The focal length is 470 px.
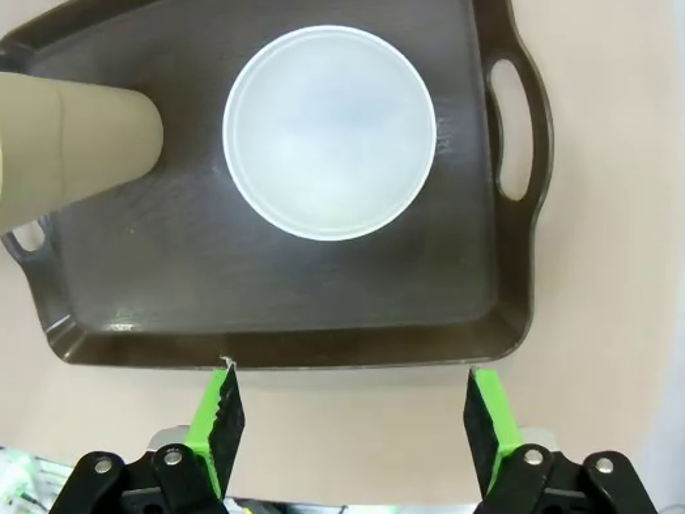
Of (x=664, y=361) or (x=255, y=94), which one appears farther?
(x=664, y=361)

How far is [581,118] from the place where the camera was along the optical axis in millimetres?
268

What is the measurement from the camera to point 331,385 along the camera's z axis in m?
0.35

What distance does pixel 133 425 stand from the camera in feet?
1.33

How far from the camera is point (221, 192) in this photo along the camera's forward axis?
318 mm

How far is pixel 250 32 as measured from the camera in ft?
0.93

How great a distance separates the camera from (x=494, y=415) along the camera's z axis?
112mm

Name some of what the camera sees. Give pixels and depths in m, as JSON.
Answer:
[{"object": "white bowl", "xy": [327, 134], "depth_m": 0.291}]

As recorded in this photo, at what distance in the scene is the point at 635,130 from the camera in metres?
0.26

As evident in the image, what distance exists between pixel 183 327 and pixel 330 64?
0.736ft

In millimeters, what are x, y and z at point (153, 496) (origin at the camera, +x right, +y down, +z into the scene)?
(-42, 54, 92)

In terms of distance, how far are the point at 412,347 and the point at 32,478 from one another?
2.653 feet

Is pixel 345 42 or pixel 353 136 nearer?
pixel 345 42

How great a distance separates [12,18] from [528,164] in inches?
17.13

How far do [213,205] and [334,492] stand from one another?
0.27m

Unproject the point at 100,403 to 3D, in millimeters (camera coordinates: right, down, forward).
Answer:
(-236, 143, 406)

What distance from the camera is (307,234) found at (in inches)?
10.14

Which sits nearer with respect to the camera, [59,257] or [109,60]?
[109,60]
